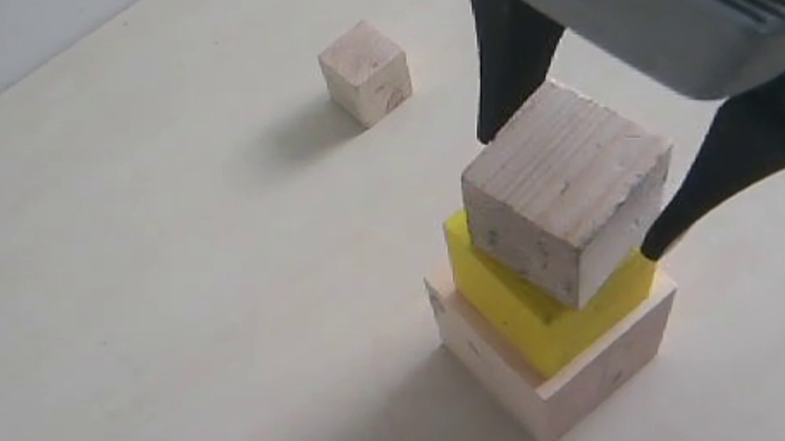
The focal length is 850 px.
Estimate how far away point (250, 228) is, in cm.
52.6
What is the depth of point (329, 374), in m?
0.471
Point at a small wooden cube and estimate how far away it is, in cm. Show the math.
Location: (365, 73)
Edge pixels: (338, 38), (395, 109)
Apparent size = sqrt((395 - 338)^2 + (109 - 38)^2) = 91 px
Actual size: about 5.6 cm
Depth = focal length * actual size / apparent size = 850 * 5.6 / 91 = 52.3 cm
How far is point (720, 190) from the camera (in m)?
0.250
